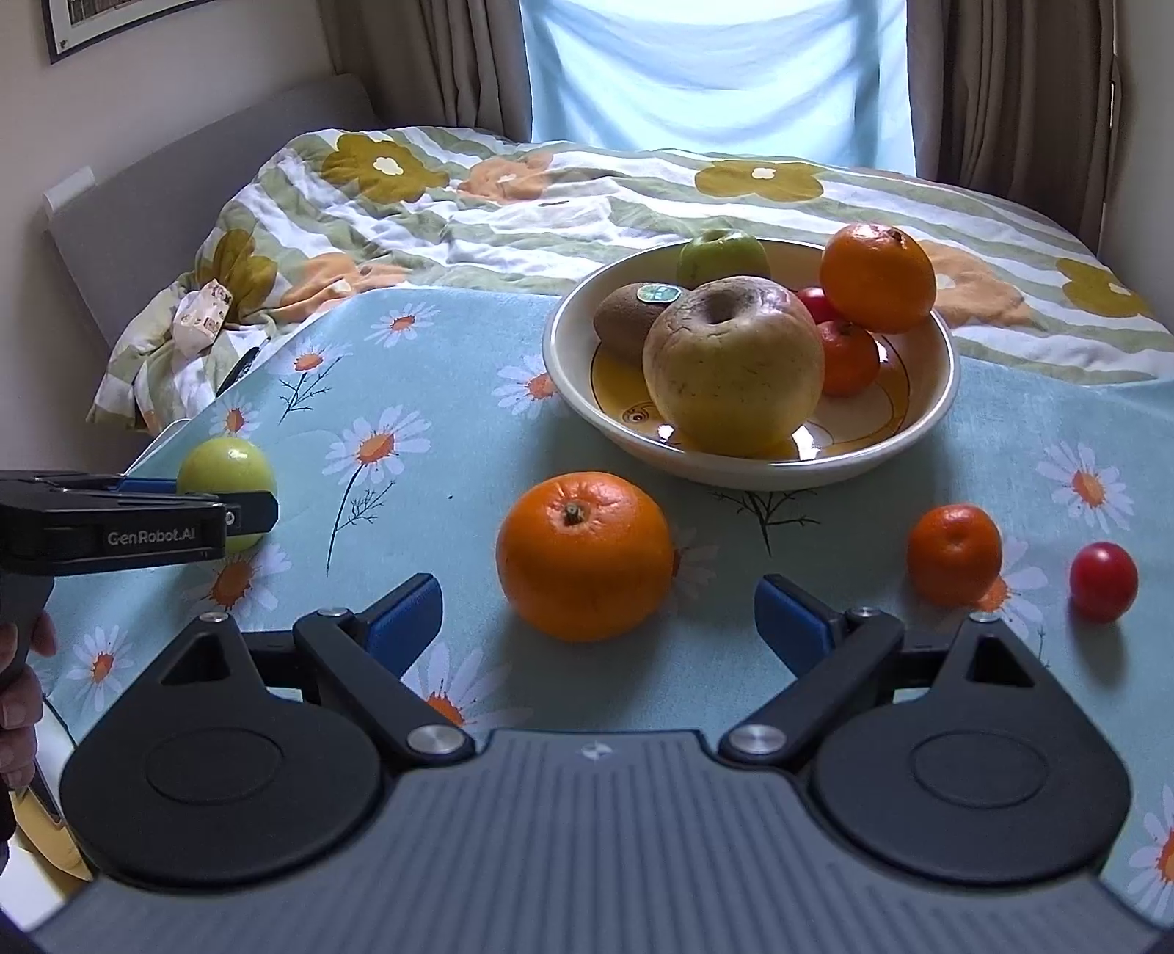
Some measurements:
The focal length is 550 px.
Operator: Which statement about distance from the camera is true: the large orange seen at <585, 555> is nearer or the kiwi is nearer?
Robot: The large orange is nearer.
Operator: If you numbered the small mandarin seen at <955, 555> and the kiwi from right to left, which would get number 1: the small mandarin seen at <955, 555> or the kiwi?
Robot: The small mandarin.
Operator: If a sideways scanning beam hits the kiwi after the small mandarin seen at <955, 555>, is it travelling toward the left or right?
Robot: Left.
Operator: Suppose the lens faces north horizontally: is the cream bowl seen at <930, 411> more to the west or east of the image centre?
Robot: East.
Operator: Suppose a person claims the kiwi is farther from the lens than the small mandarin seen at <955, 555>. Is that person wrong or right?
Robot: Right.
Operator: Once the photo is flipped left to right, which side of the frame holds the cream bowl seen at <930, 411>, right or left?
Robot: Left.
